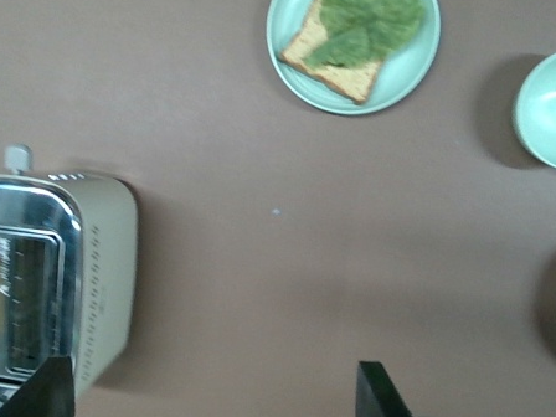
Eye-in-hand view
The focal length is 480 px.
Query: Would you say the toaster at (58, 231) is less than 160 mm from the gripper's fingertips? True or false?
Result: false
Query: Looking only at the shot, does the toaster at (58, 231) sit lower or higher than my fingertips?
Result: higher
